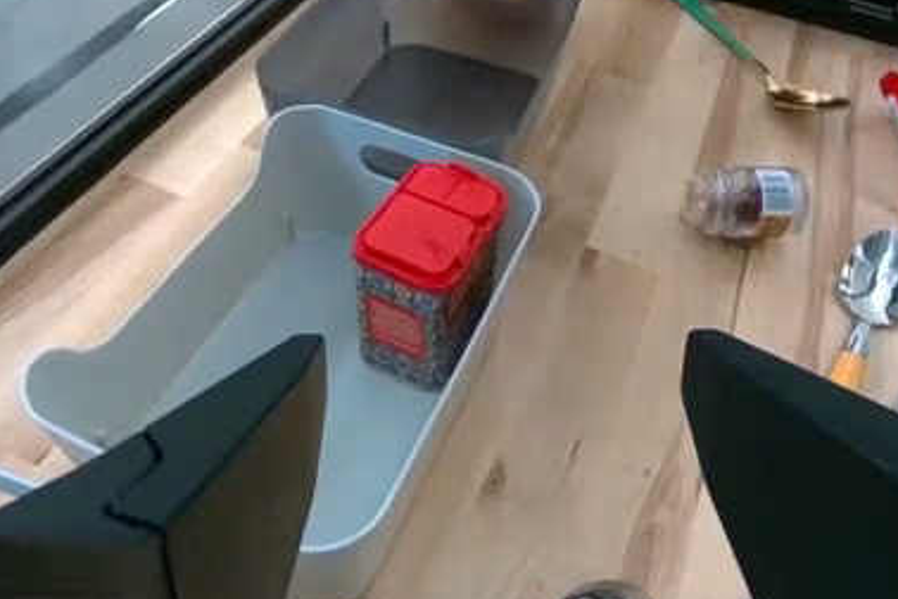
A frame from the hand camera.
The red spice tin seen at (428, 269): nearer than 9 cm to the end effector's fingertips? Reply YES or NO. NO
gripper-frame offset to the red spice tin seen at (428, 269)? left: 1.5 cm, then down: 6.4 cm, then forward: 18.5 cm
